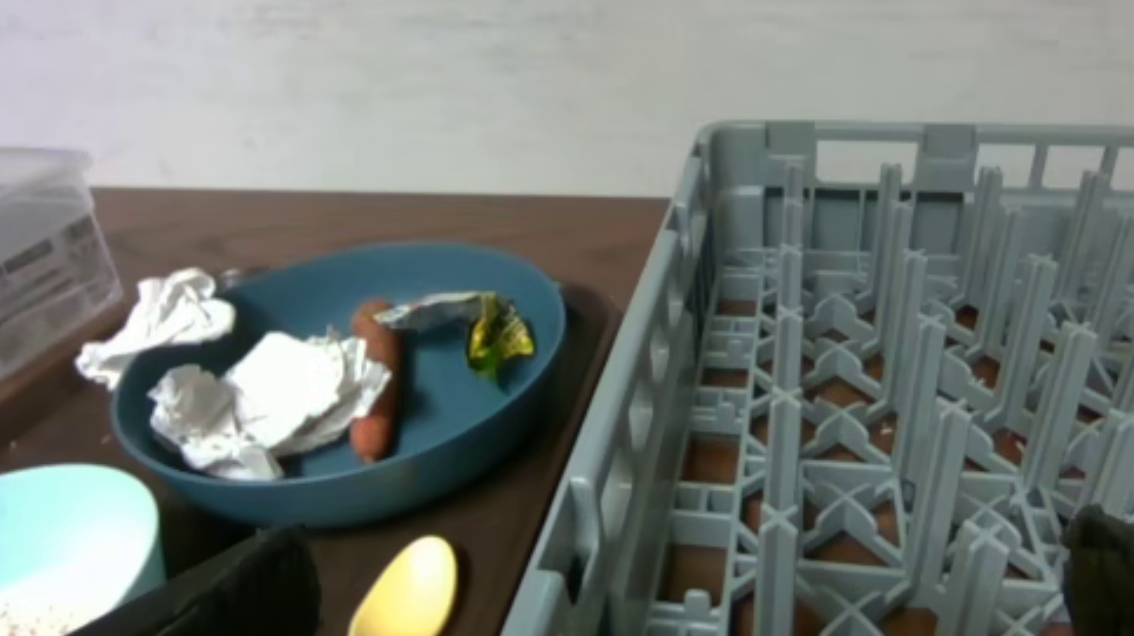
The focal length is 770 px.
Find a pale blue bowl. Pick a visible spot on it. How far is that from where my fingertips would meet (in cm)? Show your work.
Where the fingertips would meet: at (674, 588), depth ≈ 9.5 cm
Pale blue bowl: at (43, 531), depth ≈ 28.8 cm
Forward = object depth - fingertip depth = 28.8 - 9.5 = 19.3 cm
Right of the fingertips ≈ -24.2 cm
Down from the fingertips ≈ 5.1 cm
Total distance = √(forward² + right² + down²) = √(19.3² + (-24.2)² + 5.1²) = 31.4 cm
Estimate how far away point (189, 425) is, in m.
0.330
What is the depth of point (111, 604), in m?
0.281
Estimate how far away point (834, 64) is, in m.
0.561
